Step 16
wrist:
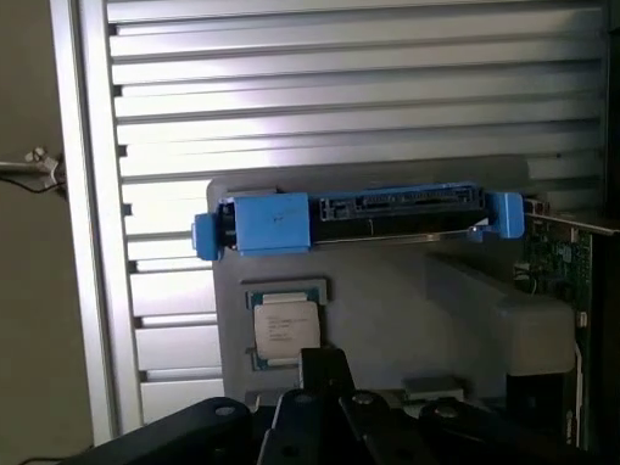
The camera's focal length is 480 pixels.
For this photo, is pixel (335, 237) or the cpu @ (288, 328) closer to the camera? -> Pixel (335, 237)
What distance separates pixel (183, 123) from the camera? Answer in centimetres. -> Roughly 31.2cm
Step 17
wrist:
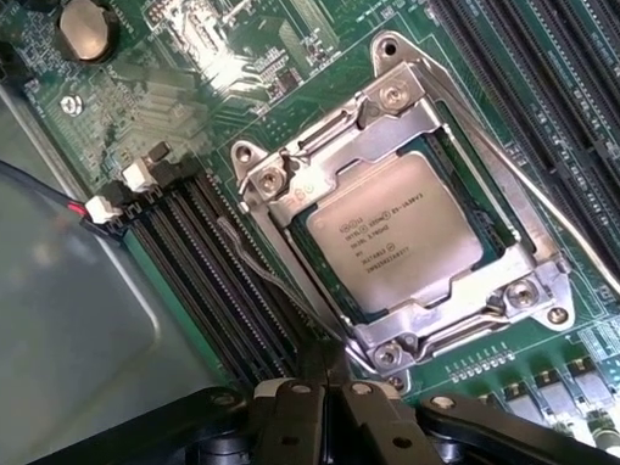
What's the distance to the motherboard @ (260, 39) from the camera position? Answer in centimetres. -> Roughly 15.0cm
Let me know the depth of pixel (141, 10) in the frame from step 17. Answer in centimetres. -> Roughly 15.7cm
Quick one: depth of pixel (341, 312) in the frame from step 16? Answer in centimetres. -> Roughly 32.6cm
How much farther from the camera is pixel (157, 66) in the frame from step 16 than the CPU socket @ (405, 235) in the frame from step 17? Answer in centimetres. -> 16.0cm
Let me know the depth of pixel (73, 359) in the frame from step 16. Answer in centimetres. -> Roughly 114.8cm
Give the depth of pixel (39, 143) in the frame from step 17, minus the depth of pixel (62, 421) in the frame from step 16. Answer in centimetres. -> -98.8cm
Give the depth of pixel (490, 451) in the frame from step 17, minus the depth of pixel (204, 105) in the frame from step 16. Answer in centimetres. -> -21.8cm
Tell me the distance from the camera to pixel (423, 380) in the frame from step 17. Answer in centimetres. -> Roughly 16.7cm
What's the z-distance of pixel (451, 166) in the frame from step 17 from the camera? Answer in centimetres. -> Roughly 14.1cm
